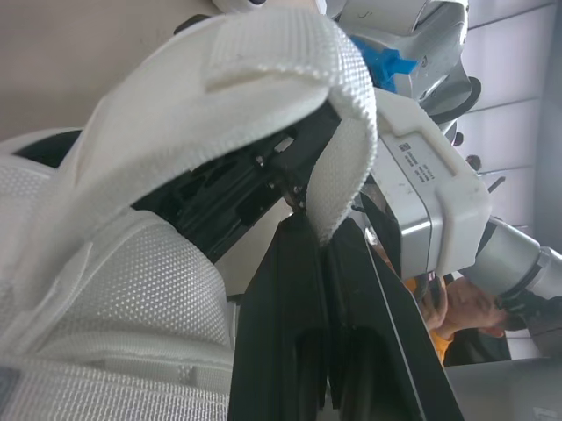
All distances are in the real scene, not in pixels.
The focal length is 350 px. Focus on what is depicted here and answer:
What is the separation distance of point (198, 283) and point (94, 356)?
34 mm

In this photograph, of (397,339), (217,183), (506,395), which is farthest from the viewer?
(506,395)

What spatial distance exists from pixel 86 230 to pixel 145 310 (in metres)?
0.032

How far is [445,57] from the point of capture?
0.569ft

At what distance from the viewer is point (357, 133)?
63 millimetres

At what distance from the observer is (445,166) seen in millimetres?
100

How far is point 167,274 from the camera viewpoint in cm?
9.6

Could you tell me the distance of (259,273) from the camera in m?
0.068

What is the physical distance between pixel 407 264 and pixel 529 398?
0.817 feet

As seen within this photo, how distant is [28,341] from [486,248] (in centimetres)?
33.1

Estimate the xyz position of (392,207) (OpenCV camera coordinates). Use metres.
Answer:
(0.030, -0.001, 0.097)

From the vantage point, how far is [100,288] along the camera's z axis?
0.083m

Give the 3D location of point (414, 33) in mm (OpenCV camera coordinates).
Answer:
(63, -86, 165)

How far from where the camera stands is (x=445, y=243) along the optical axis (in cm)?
10.1

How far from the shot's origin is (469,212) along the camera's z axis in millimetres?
93

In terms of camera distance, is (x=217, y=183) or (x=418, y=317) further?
(x=217, y=183)

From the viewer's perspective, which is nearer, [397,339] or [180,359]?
[397,339]

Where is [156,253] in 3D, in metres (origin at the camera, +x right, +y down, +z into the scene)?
(-0.035, 0.011, 0.095)

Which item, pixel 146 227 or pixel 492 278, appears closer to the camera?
pixel 146 227

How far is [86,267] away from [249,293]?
3.9 centimetres

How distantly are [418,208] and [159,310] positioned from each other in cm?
7.5

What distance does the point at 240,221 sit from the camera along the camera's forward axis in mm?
132

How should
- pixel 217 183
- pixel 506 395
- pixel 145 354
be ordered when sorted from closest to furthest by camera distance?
1. pixel 145 354
2. pixel 217 183
3. pixel 506 395
